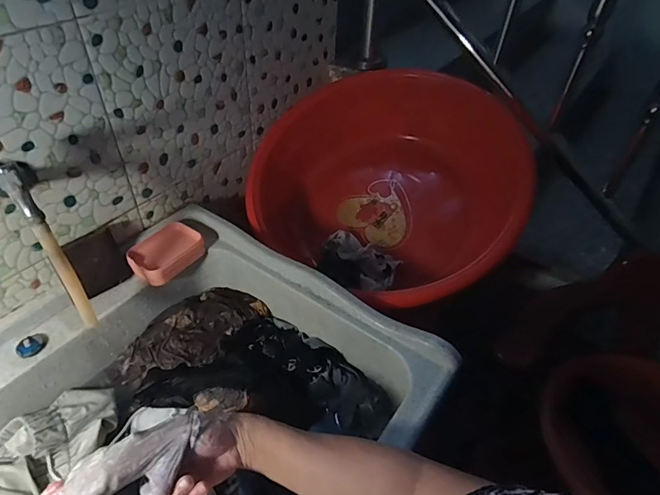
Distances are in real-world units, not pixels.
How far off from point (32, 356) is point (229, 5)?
2.120 ft

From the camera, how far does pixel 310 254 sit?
89.3 centimetres

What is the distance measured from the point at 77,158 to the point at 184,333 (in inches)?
13.29

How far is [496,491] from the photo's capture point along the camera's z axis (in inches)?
13.29

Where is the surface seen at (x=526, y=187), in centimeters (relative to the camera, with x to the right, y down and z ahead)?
(33.7, -10.4, 76.1)

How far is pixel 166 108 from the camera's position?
679mm

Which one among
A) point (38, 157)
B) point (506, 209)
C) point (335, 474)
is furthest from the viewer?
point (506, 209)

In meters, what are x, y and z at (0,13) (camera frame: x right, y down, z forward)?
(-0.374, -0.266, 0.440)

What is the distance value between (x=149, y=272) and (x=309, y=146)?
1.686ft

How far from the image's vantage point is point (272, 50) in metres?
0.834

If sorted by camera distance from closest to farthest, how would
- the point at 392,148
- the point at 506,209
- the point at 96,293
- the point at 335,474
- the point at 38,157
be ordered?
the point at 335,474
the point at 38,157
the point at 96,293
the point at 506,209
the point at 392,148

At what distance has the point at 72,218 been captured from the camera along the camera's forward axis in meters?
0.617

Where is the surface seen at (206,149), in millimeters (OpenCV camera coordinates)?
(-243, -192, 794)

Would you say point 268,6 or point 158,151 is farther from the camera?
point 268,6

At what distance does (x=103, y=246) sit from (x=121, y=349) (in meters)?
0.180

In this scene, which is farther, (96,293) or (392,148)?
(392,148)

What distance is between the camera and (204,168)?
2.656 ft

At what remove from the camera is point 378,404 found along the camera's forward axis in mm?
649

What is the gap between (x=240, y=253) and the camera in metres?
0.753

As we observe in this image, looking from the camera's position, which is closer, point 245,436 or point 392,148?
point 245,436

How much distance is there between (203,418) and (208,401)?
159 millimetres

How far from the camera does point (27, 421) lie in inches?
21.64

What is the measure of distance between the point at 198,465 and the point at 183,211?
1.603ft
